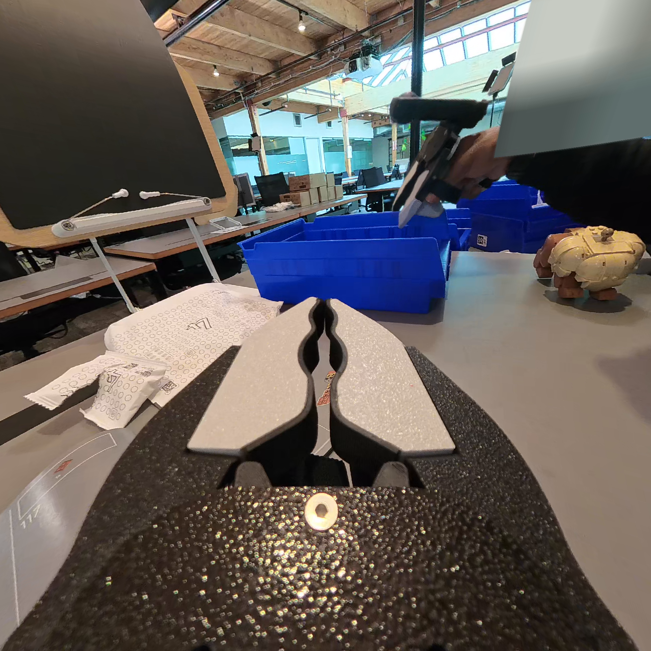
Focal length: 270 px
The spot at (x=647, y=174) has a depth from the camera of 11.8 inches.
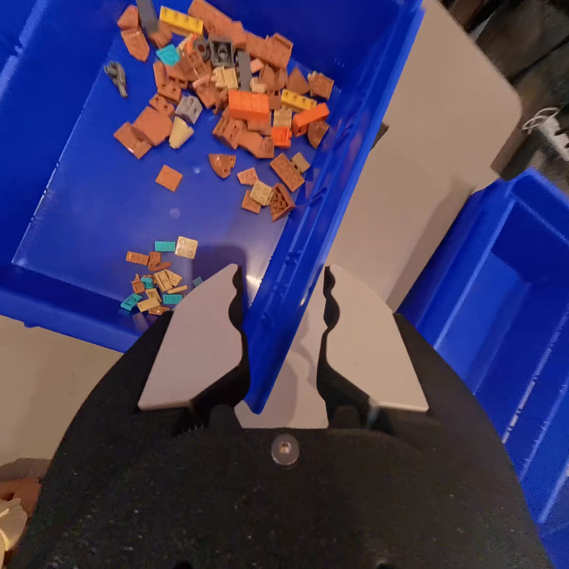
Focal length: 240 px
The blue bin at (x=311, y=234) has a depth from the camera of 6.0 inches.
